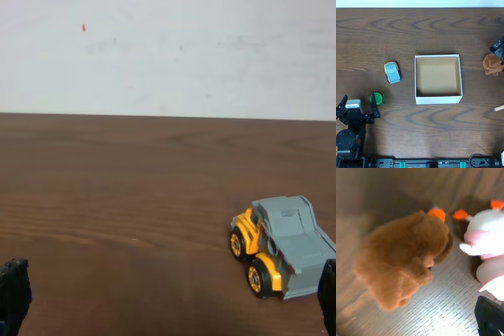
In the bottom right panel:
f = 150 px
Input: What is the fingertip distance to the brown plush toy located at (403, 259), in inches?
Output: 2.3 in.
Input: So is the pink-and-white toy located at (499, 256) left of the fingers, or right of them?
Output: Right.
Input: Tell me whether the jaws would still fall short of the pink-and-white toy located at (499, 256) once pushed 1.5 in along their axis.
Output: Yes.
